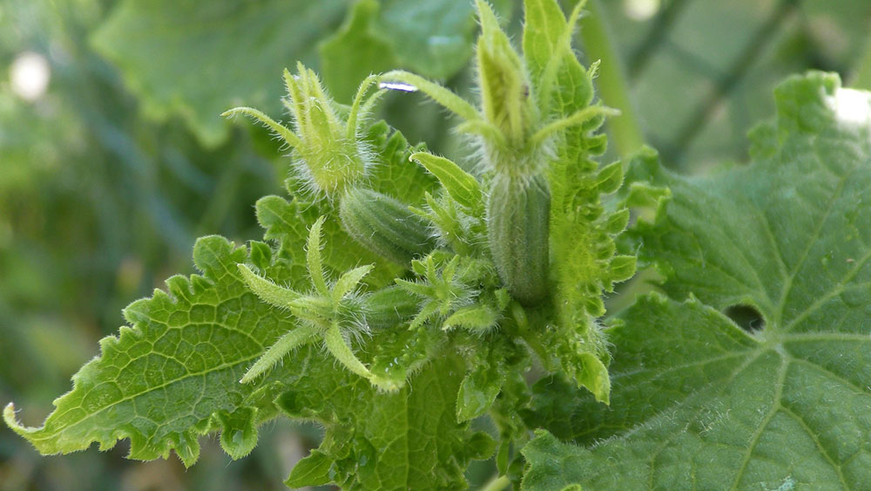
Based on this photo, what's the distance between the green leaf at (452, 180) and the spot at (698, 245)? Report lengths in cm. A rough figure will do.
4

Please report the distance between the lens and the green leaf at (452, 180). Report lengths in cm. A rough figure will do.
14

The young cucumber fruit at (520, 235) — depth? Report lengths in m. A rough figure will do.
0.14

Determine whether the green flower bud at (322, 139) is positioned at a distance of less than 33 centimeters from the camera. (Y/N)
Y

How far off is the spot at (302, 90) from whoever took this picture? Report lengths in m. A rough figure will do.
0.14

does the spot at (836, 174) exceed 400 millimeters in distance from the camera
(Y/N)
N

